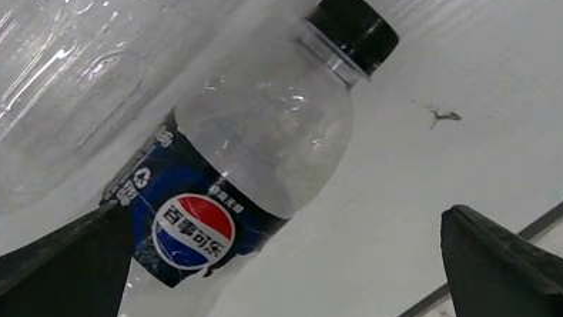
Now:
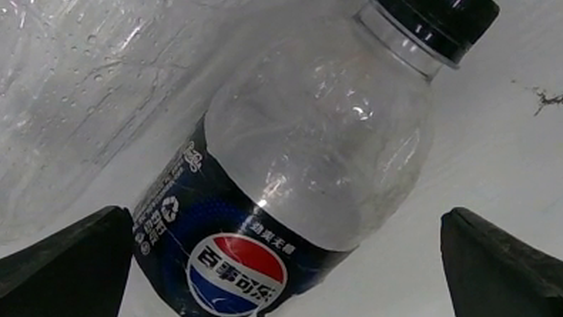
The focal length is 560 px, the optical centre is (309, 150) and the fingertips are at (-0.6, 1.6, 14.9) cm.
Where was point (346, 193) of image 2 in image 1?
[285, 164]
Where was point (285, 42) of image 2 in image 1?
[243, 50]
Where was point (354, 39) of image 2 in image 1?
[295, 52]
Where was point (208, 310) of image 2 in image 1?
[168, 262]
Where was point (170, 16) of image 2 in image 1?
[163, 20]
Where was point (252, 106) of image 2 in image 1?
[216, 95]
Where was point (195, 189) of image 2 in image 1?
[165, 159]
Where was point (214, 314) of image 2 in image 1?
[172, 266]
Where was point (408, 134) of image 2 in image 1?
[333, 124]
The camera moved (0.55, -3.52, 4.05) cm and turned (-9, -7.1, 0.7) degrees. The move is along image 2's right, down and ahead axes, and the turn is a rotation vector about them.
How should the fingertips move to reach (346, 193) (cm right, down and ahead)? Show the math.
Match in image 1: (285, 164)
Lens distortion: small
Without the rotation = (285, 164) rotated by (9, 7.1, -0.7) degrees = (354, 75)
Shift in y = 75 - 193 = -118 px
Pixels from centre = 75 - 150 = -75 px
Depth = (focal length * move down - pixels from centre * move ahead) / shift = (560 * (-3.52) - (-75) * 4.05) / (-118) = (-1971.2 - (-303.75)) / (-118) = -1667.45 / (-118) = 14.1 cm
Right of the camera = (x - centre x) * depth / focal length = (346 - 309) * 14.1 / 560 = 0.9 cm
Down from the camera = (y - centre y) * depth / focal length = (193 - 150) * 14.1 / 560 = 1.1 cm
Offset = (right, down, depth) - fingertips = (0.9, 1.1, 14.1) - (-0.6, 1.6, 14.9) = (1.5, -0.5, -0.8) cm
Is that point where the fingertips would close? yes
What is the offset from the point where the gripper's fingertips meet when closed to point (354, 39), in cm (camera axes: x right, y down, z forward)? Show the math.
Match in image 1: (295, 52)
Lens distortion: small
Without the rotation = (295, 52) rotated by (9, 7.1, -0.7) degrees = (364, -43)
Shift in y = -43 - 39 = -82 px
Pixels from centre = -43 - 150 = -193 px
Depth = (focal length * move down - pixels from centre * move ahead) / shift = (560 * (-3.52) - (-193) * 4.05) / (-82) = (-1971.2 - (-781.65)) / (-82) = -1189.55 / (-82) = 14.5 cm
Right of the camera = (x - centre x) * depth / focal length = (354 - 309) * 14.5 / 560 = 1.2 cm
Down from the camera = (y - centre y) * depth / focal length = (39 - 150) * 14.5 / 560 = -2.9 cm
Offset = (right, down, depth) - fingertips = (1.2, -2.9, 14.5) - (-0.6, 1.6, 14.9) = (1.8, -4.5, -0.4) cm
Is that point where the fingertips would close? no
